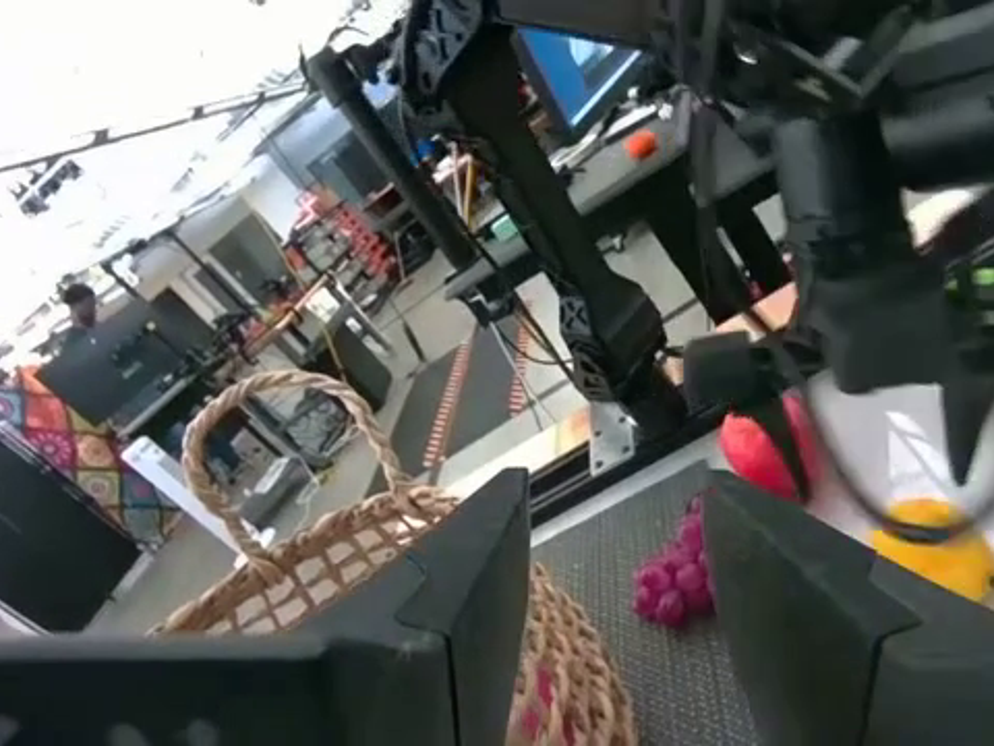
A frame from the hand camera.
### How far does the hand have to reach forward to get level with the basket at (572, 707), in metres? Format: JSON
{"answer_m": 0.136}

